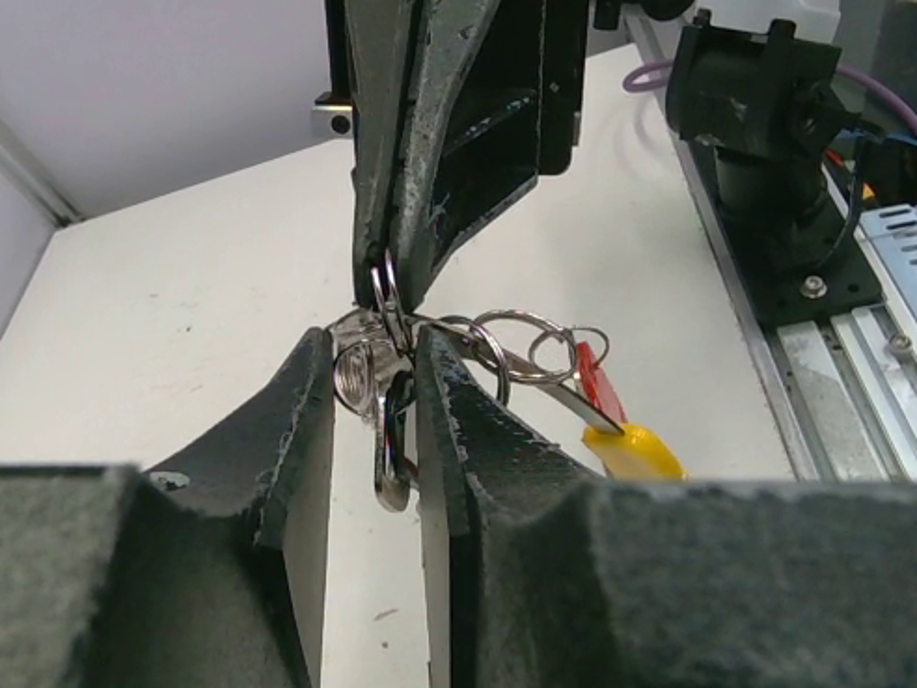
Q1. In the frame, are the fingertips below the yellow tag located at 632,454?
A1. no

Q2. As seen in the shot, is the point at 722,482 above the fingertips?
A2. no

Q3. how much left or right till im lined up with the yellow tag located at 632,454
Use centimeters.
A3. right 5.6

